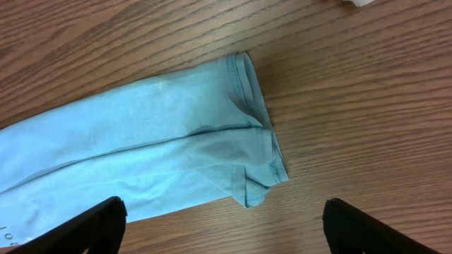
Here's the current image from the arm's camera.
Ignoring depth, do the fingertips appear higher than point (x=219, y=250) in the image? yes
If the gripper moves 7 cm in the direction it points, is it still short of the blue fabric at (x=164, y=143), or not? yes
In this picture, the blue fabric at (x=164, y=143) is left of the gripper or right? left
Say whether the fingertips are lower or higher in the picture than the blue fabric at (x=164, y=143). lower
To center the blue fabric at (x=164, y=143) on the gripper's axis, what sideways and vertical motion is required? left 7.1 cm, then down 5.9 cm
